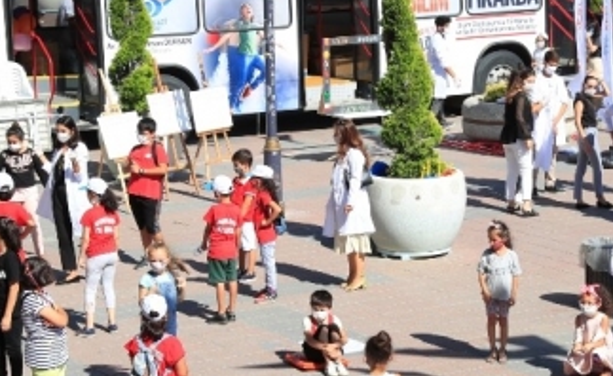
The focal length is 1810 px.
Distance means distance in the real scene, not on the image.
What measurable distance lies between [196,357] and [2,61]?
33.8 ft

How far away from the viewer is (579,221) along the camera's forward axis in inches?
776

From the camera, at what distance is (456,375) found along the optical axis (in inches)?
559

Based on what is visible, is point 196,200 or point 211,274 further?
point 196,200

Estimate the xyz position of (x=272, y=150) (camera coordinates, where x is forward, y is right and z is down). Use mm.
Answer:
(19997, -375, -407)

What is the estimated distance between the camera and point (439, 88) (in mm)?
26459

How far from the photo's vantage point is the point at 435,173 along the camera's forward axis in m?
18.2

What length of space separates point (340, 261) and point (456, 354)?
354 centimetres

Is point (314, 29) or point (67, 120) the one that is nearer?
point (67, 120)

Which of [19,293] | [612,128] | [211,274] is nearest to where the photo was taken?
[19,293]

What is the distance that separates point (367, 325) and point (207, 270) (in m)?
1.66

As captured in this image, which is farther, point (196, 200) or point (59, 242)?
point (196, 200)

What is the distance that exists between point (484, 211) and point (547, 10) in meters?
9.05

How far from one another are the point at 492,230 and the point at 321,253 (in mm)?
4729

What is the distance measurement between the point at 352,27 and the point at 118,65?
5233mm

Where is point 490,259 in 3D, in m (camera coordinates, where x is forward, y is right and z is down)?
(14.14, 1.44, 0.56)

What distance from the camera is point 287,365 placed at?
1455 centimetres

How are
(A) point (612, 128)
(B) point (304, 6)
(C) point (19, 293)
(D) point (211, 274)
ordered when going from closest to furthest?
(C) point (19, 293)
(D) point (211, 274)
(A) point (612, 128)
(B) point (304, 6)

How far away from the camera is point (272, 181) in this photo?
16.7m

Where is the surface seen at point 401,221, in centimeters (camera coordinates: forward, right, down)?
(1786, 94, 33)

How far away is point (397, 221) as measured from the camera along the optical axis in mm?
17881

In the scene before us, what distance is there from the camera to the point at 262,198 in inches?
641

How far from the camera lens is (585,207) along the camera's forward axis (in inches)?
800
